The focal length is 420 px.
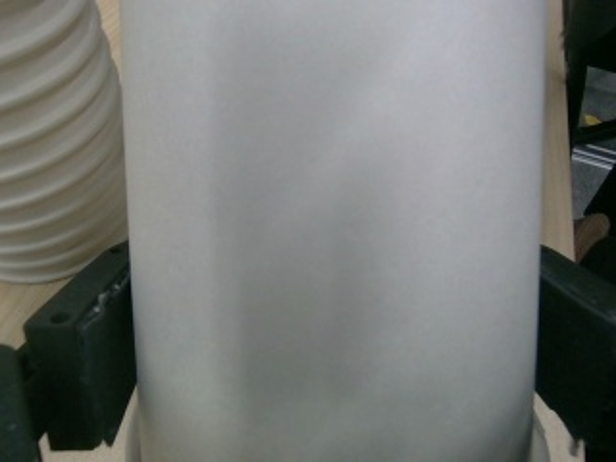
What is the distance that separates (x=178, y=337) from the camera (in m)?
0.058

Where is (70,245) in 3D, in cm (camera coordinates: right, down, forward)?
(-9.3, 0.6, 15.8)

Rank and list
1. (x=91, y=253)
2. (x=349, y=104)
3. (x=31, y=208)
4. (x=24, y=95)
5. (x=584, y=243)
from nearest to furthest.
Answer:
1. (x=349, y=104)
2. (x=24, y=95)
3. (x=31, y=208)
4. (x=91, y=253)
5. (x=584, y=243)

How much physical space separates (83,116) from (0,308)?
89 mm

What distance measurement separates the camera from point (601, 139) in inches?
45.73

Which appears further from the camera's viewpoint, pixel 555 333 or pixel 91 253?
pixel 91 253

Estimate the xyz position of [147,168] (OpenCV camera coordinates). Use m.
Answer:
(-0.023, -0.009, 0.059)

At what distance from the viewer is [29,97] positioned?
0.360 feet

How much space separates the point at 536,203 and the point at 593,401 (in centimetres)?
3.0

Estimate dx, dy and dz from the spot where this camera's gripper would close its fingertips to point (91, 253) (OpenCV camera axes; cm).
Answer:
(-9.3, 0.2, 5.5)

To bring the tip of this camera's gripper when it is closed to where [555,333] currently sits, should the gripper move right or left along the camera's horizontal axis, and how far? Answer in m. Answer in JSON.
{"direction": "right", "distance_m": 0.036}

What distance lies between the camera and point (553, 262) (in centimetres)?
7.5

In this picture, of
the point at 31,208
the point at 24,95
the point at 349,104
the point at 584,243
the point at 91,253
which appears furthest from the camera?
the point at 584,243

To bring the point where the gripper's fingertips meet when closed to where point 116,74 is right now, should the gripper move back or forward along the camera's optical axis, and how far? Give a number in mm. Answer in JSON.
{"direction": "forward", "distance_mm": 37}

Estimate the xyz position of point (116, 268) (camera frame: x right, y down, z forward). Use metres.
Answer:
(-0.035, 0.007, 0.074)

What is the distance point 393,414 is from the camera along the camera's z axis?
5.5 cm

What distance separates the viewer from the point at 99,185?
0.499ft

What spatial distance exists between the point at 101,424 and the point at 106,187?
11.5 centimetres

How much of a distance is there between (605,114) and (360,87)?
155.3cm

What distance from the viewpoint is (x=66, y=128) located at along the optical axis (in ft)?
0.416

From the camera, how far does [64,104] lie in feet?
0.401

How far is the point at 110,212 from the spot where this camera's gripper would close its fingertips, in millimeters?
99

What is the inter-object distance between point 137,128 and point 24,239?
0.116 m

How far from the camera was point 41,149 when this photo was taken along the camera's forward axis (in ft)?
0.402

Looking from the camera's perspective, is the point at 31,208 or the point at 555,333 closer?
the point at 555,333

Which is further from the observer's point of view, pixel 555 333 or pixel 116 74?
pixel 116 74
